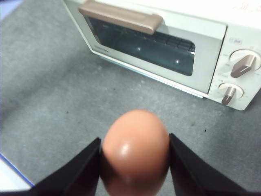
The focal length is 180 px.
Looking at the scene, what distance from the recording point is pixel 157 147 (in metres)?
0.10

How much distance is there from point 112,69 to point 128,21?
224 millimetres

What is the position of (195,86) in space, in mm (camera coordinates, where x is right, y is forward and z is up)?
(117, 346, 20)

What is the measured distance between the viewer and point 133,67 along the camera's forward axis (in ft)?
1.37

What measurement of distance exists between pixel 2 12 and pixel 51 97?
50.4 cm

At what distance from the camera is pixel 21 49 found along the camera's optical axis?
22.84 inches

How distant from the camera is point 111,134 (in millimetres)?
108

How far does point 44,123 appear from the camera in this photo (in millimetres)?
432

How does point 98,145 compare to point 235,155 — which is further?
point 235,155

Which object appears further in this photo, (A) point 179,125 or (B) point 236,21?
(A) point 179,125

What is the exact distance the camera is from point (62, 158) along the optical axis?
1.257 ft

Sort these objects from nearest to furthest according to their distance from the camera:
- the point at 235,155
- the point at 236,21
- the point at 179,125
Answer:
the point at 236,21 → the point at 235,155 → the point at 179,125

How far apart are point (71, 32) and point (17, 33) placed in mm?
212

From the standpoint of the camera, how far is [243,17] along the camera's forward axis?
0.20 metres

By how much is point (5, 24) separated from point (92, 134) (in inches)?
22.93

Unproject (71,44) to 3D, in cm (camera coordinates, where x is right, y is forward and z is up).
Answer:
(-18.5, 54.6, 15.7)

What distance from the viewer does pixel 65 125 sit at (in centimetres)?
41.8
